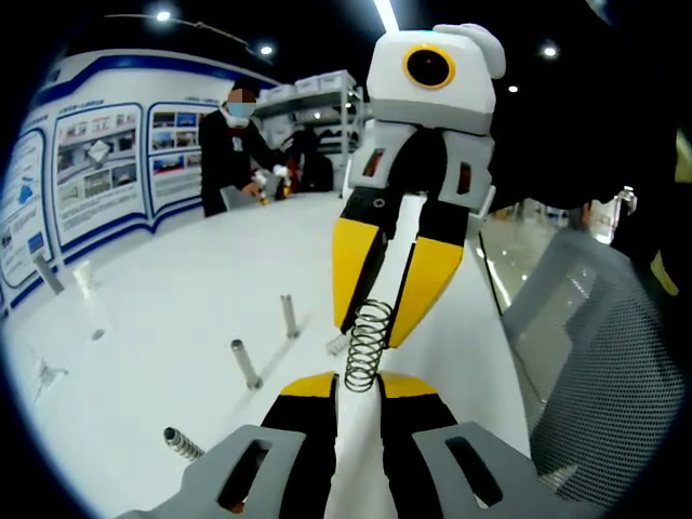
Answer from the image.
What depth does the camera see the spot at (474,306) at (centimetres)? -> Around 30.4 centimetres.
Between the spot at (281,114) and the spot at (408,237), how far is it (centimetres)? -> Approximately 285.6 centimetres.
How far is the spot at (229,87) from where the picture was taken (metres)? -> I'd say 1.820 metres.
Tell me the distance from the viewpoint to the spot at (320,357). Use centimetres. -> 23.1 centimetres or so.
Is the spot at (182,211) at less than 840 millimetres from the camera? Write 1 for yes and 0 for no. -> 0
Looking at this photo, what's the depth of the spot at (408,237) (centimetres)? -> Roughly 61.4 centimetres.
